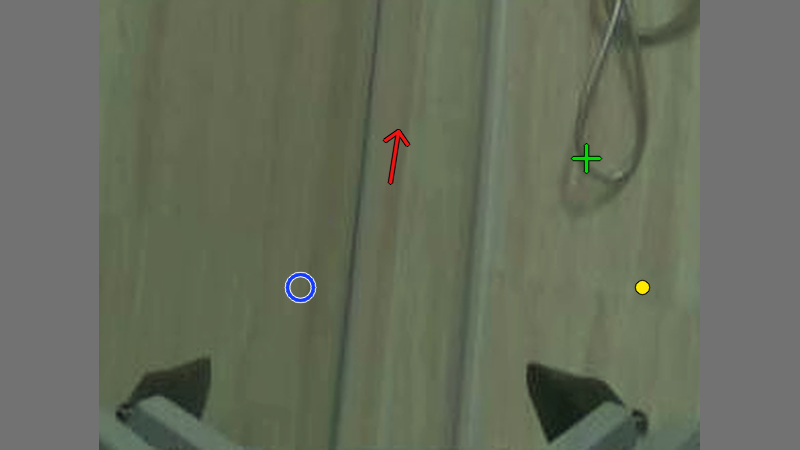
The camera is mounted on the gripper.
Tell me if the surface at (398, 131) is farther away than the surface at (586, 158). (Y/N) N
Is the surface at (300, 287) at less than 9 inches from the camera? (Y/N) N
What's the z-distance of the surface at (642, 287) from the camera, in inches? 46.0 inches
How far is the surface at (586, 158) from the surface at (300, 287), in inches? 31.9 inches
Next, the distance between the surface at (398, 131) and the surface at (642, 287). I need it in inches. 31.0 inches
